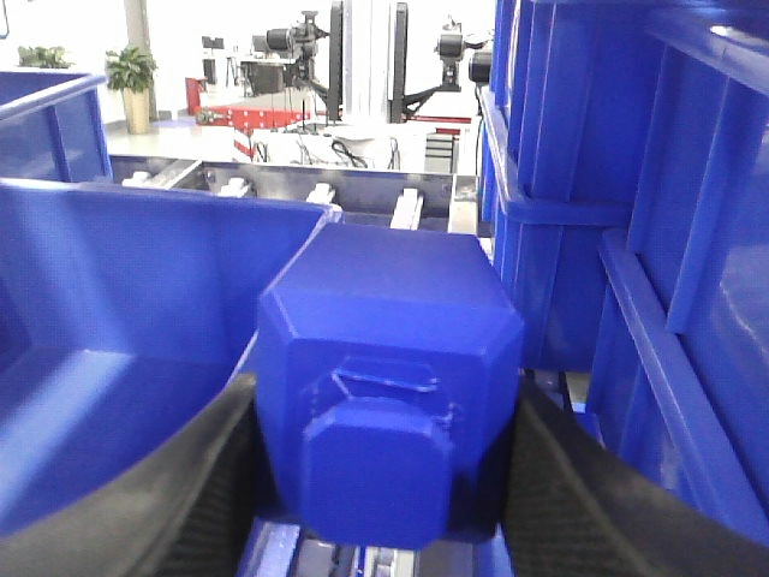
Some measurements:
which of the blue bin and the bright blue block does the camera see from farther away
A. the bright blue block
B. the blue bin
B.
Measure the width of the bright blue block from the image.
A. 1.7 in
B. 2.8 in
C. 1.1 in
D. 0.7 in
A.
